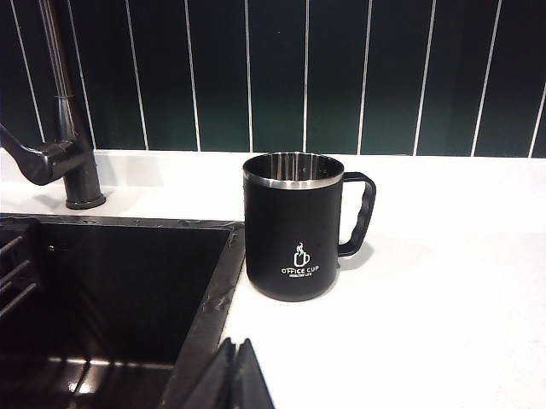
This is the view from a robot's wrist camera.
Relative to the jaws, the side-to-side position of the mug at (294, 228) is 0.018 m to the right.
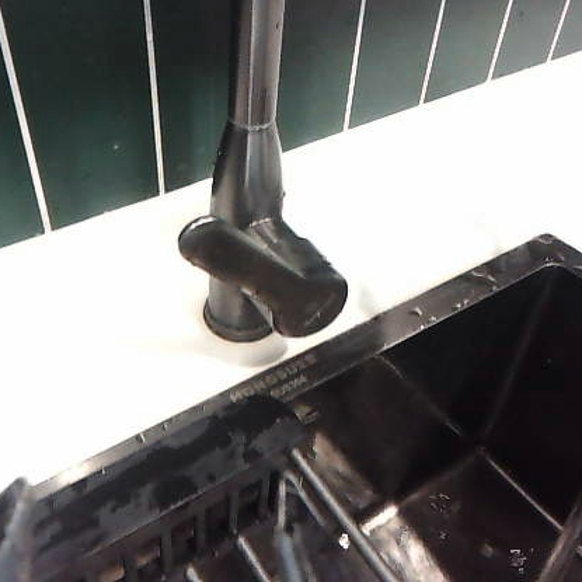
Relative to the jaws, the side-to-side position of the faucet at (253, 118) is 0.025 m to the right.
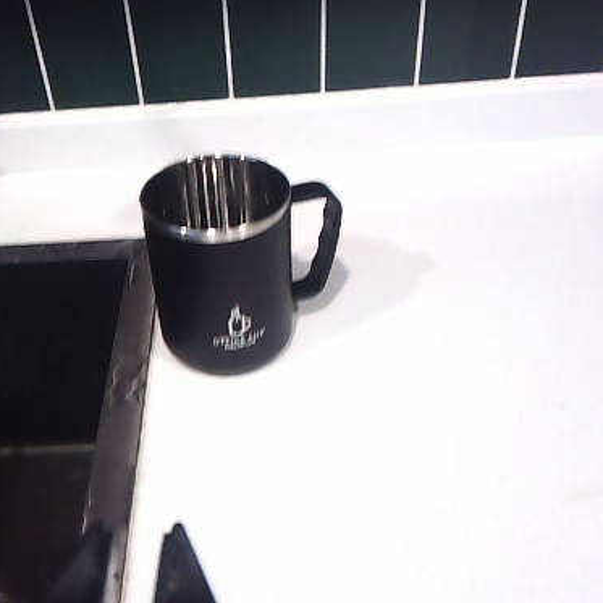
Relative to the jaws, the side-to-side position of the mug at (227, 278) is 0.012 m to the right.
